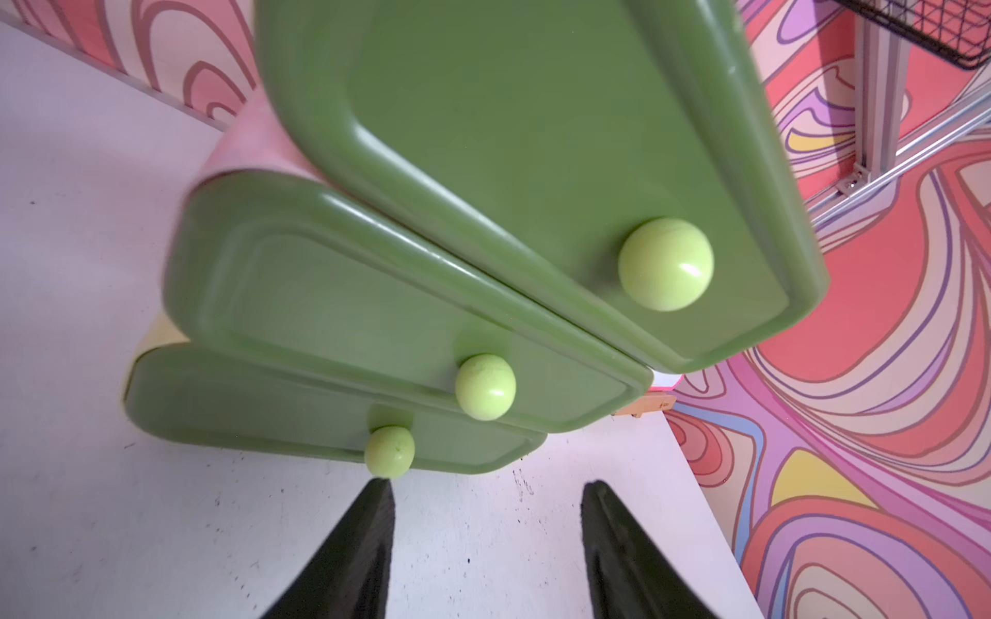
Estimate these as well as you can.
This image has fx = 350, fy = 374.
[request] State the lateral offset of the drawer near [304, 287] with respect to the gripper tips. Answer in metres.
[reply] Best guess: 0.051 metres to the left.
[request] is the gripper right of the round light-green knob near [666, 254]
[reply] No
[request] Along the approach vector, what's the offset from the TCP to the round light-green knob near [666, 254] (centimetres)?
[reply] The round light-green knob near [666, 254]: 2.4 centimetres.
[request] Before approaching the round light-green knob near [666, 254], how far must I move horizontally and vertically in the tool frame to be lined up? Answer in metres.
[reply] The gripper should go 0.044 metres to the right and 0.058 metres up.
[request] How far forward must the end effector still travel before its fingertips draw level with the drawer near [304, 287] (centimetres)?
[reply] Estimated 2.2 centimetres.
